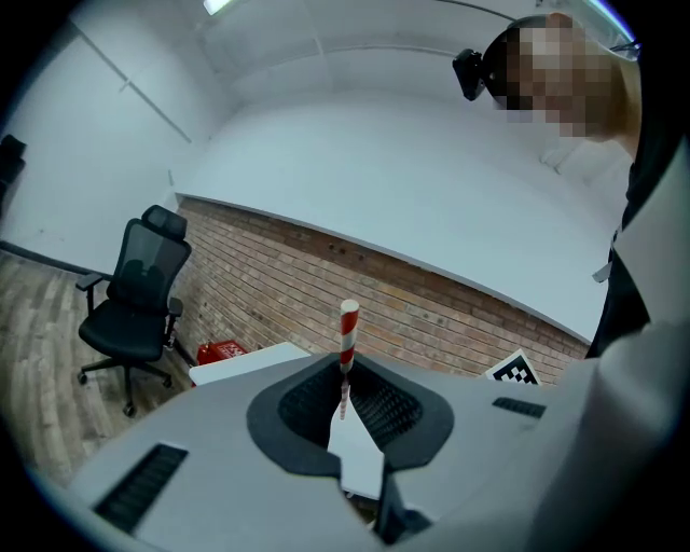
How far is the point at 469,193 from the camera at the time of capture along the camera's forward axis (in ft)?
2.539

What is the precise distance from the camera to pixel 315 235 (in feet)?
3.457

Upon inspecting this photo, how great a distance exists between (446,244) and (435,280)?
226 mm

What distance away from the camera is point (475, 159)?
806mm

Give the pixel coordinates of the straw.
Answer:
(348, 328)

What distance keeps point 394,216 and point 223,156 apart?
1.942 meters

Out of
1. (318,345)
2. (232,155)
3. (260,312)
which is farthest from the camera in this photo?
(232,155)

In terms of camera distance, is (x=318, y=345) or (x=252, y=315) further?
(x=252, y=315)

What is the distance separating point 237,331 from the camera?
1.000 m

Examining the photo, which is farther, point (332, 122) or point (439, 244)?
point (332, 122)

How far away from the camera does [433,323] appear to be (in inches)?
32.23

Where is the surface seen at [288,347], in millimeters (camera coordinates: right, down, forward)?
(-319, 420, 846)

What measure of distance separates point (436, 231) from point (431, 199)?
19.6 cm

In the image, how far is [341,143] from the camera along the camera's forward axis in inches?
39.94

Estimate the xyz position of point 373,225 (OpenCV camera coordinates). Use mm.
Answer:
(151, -253, 838)

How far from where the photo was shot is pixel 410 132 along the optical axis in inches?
36.79

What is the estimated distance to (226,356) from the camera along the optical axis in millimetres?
802

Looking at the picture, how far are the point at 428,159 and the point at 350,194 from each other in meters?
0.581
